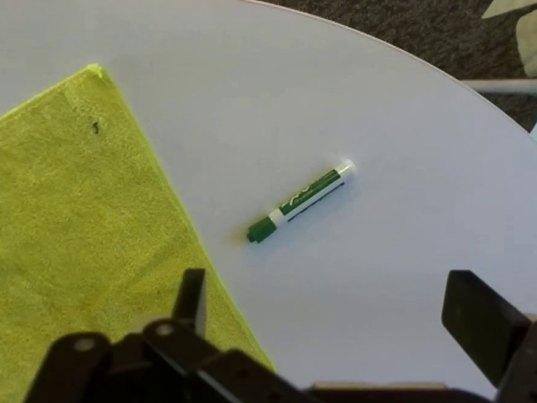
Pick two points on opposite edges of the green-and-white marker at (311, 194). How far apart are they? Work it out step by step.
Real size ≈ 12.3 cm
Edges: (248, 239), (354, 165)
Size in the image = sqrt((354 - 248)^2 + (239 - 165)^2) = 129 px
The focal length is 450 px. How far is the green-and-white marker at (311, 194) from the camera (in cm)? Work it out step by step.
Distance from the camera = focal length * real size / size in the image = 450 * 12.3 / 129 = 42.9 cm
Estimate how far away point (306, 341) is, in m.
0.478
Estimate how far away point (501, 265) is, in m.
0.480
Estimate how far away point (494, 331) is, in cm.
13.0
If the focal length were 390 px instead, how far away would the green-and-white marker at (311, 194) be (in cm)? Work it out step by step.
Distance from the camera = focal length * real size / size in the image = 390 * 12.3 / 129 = 37.2 cm
